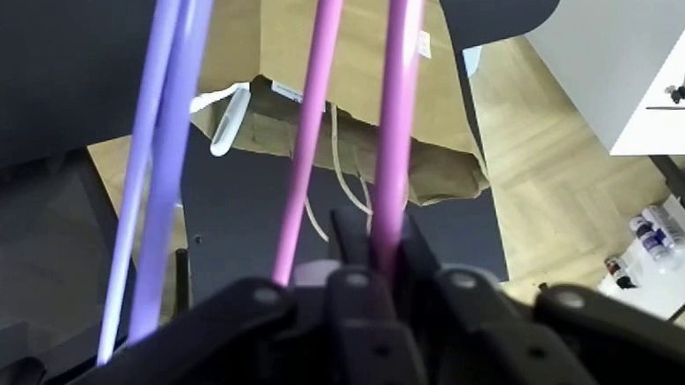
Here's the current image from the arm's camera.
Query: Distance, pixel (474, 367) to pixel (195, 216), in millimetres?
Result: Looks like 808mm.
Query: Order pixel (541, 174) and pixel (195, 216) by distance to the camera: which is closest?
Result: Pixel (195, 216) is closer to the camera.
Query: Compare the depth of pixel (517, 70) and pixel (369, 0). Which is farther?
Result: Pixel (517, 70) sits farther back.
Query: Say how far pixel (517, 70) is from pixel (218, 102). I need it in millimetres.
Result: It's about 1455mm.
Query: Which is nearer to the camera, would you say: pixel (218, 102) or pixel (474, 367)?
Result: The closer one is pixel (474, 367).
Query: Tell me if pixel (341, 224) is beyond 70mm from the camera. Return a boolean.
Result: true
